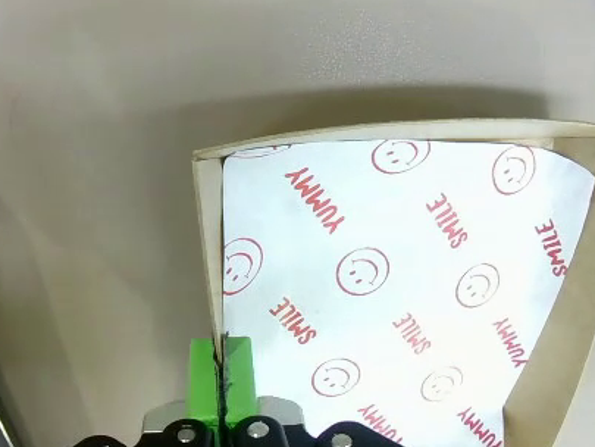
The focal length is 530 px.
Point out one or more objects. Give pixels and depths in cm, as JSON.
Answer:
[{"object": "empty box", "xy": [400, 285], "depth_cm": 16.6}]

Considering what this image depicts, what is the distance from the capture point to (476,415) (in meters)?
0.20

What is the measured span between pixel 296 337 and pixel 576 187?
4.13 inches

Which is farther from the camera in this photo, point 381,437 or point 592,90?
point 592,90

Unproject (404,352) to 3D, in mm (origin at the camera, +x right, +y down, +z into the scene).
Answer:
(37, 44, 177)

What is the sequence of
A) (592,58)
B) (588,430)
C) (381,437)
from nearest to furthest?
(381,437) → (592,58) → (588,430)

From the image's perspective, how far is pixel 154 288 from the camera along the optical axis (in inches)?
6.46

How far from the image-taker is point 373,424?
188mm

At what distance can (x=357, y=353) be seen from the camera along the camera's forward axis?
0.17 metres

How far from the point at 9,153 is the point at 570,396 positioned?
0.688ft

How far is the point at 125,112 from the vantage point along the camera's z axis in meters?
0.14

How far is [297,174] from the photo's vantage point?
145mm

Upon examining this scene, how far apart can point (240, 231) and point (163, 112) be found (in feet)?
0.13

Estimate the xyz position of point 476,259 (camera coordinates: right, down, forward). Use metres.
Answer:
(0.059, 0.012, 0.167)

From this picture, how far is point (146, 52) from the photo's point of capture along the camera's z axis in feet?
0.45

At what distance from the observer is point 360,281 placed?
162 mm

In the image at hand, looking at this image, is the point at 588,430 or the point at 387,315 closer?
the point at 387,315

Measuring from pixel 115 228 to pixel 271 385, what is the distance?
2.85 inches
